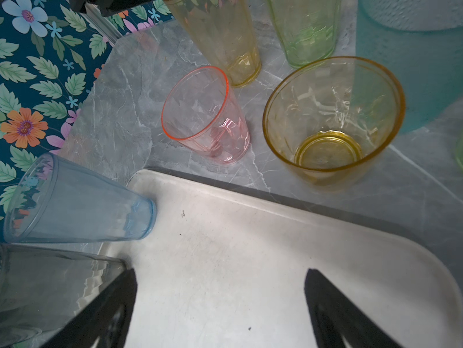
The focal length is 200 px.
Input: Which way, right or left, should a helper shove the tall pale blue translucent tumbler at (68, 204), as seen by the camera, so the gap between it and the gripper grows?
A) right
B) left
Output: B) left
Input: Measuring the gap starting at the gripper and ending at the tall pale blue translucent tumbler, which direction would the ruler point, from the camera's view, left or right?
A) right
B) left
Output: B) left
